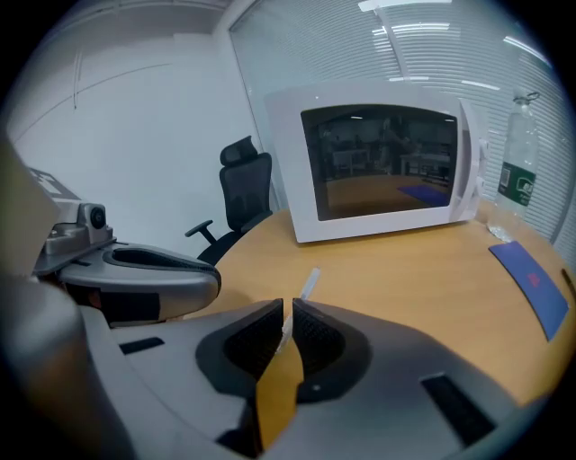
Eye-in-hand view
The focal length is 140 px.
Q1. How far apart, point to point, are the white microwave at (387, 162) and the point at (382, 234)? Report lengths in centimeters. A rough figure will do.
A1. 14 cm.

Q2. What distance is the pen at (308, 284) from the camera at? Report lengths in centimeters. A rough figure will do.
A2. 19 cm.

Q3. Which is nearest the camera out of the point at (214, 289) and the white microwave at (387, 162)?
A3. The point at (214, 289).

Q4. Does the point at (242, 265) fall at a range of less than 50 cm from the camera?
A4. Yes.

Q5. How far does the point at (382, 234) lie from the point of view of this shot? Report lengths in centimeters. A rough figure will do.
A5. 23 cm.

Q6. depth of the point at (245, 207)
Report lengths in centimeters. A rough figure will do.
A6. 103 cm.

